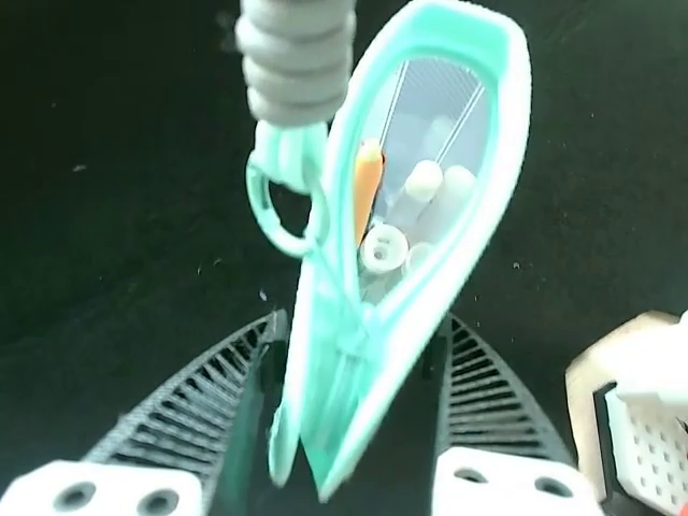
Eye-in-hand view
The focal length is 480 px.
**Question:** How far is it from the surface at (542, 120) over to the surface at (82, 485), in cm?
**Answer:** about 30.3 cm

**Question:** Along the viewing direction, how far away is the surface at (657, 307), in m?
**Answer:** about 0.247 m

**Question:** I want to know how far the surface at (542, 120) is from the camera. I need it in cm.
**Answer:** about 30.0 cm

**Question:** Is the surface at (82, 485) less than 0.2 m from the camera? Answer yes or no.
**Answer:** yes

